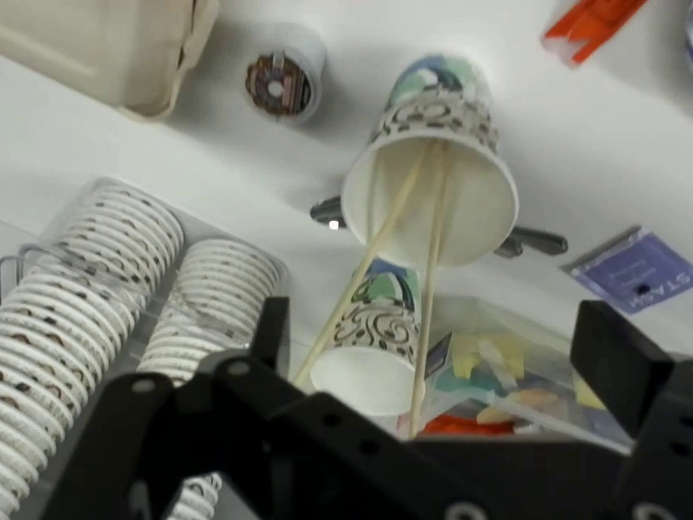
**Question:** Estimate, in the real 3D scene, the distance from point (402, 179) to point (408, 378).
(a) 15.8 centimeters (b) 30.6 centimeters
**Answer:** a

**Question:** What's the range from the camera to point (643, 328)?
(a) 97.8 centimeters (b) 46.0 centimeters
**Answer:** b

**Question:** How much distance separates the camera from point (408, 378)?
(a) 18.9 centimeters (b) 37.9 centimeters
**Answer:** b

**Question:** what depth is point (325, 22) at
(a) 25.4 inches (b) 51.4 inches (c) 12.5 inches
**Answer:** c

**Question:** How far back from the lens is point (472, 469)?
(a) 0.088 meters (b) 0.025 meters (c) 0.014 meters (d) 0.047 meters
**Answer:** a

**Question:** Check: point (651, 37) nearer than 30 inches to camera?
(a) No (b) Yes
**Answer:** b

